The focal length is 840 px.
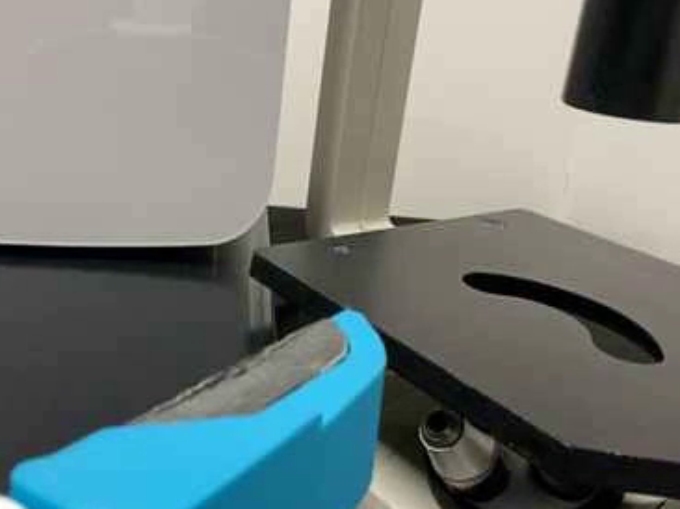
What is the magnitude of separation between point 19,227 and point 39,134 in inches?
2.19

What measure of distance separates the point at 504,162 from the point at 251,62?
49.9cm

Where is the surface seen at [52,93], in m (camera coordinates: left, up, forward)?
(0.146, 0.082, 0.416)

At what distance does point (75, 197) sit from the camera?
0.44 m

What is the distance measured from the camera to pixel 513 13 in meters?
0.82

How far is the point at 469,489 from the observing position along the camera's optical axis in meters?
0.35

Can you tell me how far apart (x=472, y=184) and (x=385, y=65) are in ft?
1.49

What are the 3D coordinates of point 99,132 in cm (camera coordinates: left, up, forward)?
(12.5, 6.3, 42.6)

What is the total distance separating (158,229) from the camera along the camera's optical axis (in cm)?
45.2

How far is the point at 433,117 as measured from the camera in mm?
877

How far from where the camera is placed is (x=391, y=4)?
0.43 meters

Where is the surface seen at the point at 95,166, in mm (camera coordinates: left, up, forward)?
(129, 47, 434)

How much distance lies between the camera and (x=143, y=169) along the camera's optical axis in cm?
43.7

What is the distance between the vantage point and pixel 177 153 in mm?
435

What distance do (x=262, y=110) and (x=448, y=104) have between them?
0.47 metres

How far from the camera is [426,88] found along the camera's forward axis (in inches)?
34.23
